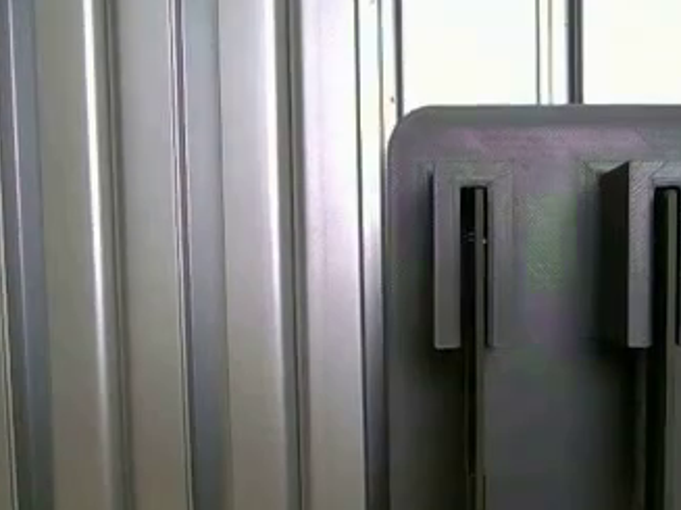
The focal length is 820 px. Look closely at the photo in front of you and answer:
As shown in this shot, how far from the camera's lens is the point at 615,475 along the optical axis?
167 millimetres

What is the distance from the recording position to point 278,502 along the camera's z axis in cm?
18.1

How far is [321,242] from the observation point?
184 mm

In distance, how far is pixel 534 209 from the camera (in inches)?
6.76

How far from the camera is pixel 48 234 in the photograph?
188 mm

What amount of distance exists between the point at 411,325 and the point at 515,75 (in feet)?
0.195

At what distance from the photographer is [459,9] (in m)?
0.183

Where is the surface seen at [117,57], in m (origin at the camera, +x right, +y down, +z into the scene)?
(-0.049, -0.043, 0.190)

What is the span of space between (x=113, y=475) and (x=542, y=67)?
132mm

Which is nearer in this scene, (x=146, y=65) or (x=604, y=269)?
(x=604, y=269)

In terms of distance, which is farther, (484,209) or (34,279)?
(34,279)

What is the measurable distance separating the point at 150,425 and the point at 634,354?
107 mm

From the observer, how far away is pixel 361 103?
0.185 m

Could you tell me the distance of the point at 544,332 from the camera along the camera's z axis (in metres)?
0.170

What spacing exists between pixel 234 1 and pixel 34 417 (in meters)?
0.104

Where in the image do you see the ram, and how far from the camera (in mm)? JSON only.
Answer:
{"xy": [473, 413], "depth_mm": 160}

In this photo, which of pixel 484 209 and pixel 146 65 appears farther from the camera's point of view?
pixel 146 65

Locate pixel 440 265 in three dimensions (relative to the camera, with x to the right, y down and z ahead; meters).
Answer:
(0.020, 0.002, 0.159)
